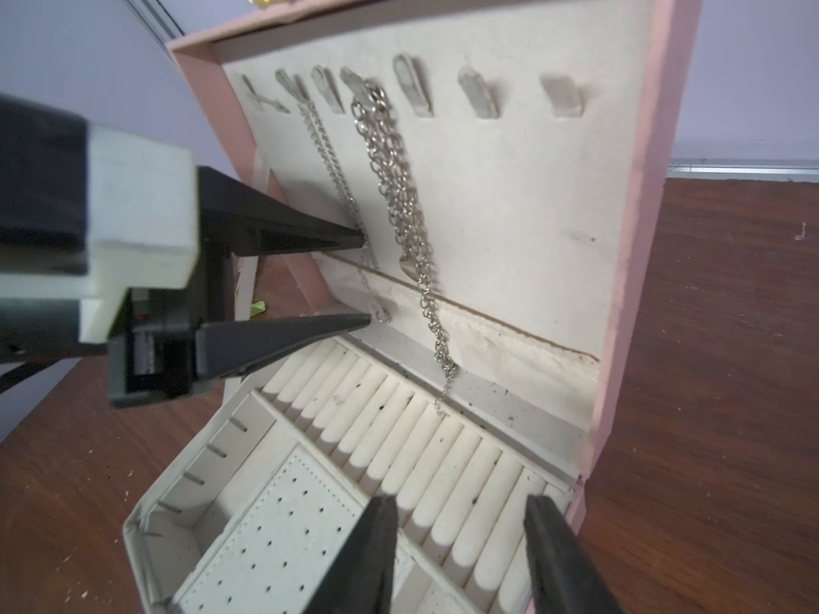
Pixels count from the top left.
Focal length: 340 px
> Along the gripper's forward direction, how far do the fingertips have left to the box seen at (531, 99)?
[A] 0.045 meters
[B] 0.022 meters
[A] 0.045 meters
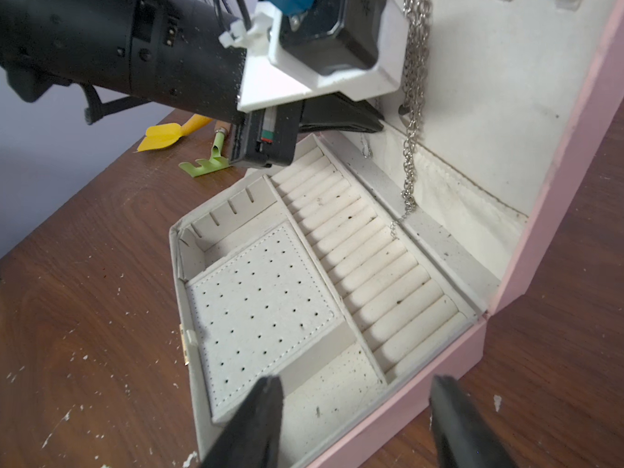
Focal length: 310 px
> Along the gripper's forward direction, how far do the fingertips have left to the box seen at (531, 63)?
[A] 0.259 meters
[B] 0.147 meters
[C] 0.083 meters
[C] 0.083 meters
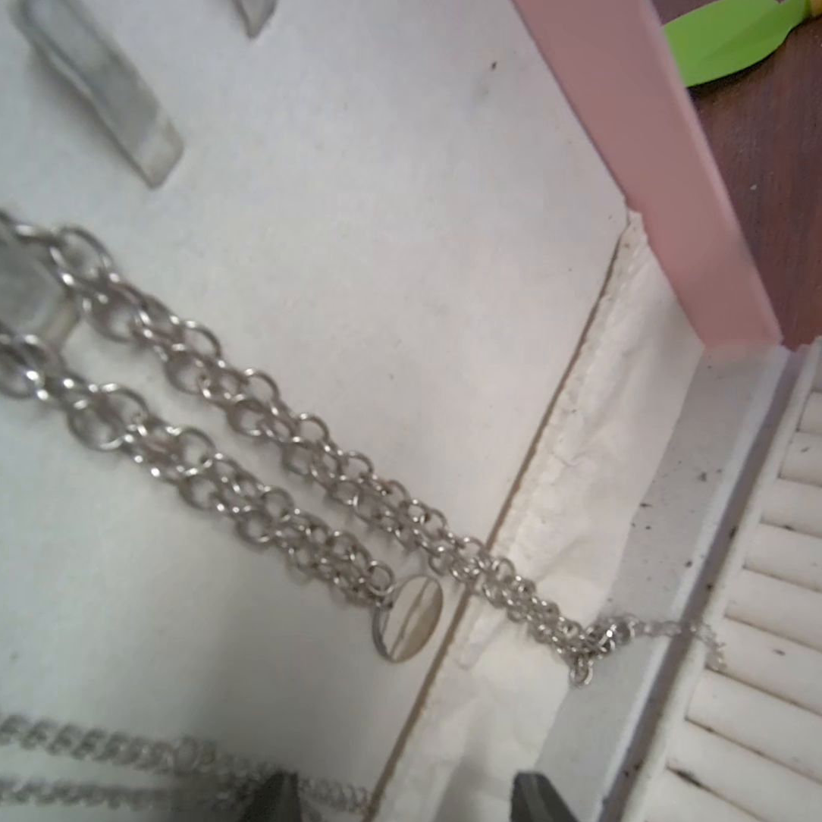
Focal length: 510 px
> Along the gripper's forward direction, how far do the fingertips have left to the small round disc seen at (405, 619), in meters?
0.021 meters
